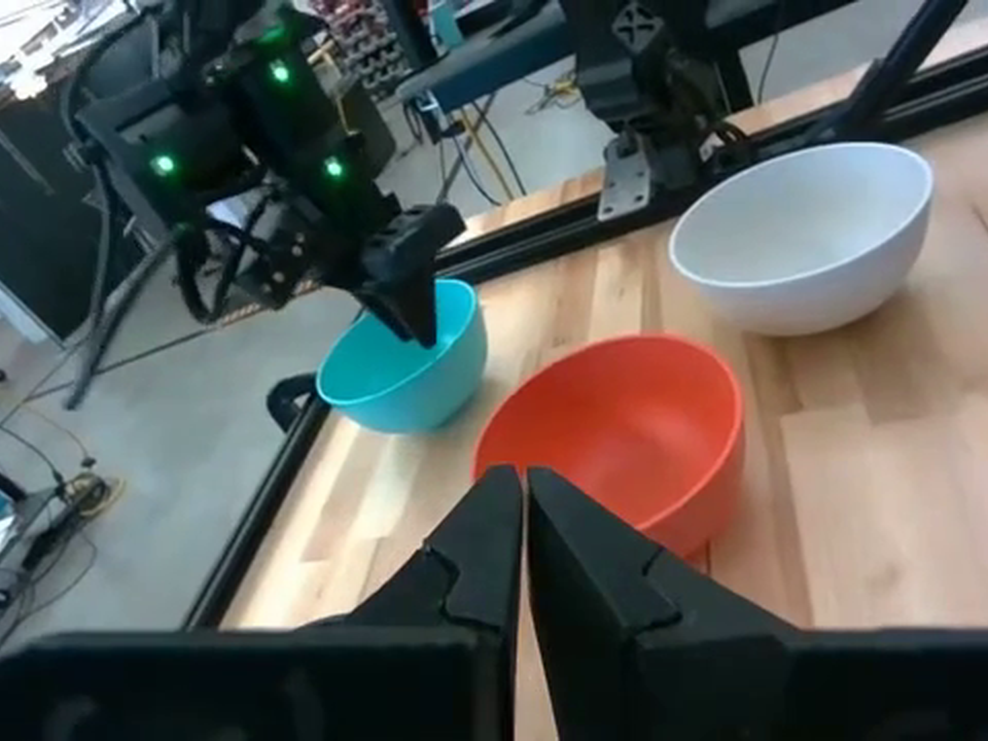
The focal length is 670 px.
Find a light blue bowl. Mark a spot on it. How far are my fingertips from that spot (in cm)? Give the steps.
Where the fingertips would meet: at (520, 493), depth ≈ 11.0 cm
Light blue bowl: at (385, 400), depth ≈ 49.5 cm
Forward = object depth - fingertip depth = 49.5 - 11.0 = 38.5 cm
Right of the fingertips ≈ -6.4 cm
Down from the fingertips ≈ -0.2 cm
Straight-line distance = √(forward² + right² + down²) = √(38.5² + (-6.4)² + (-0.2)²) = 39.0 cm
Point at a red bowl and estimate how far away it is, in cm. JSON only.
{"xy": [624, 418], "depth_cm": 41.6}
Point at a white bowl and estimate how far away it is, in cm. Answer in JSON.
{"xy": [797, 239], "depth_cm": 47.1}
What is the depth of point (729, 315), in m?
0.410
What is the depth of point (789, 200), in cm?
46.6
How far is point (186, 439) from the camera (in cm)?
293.1
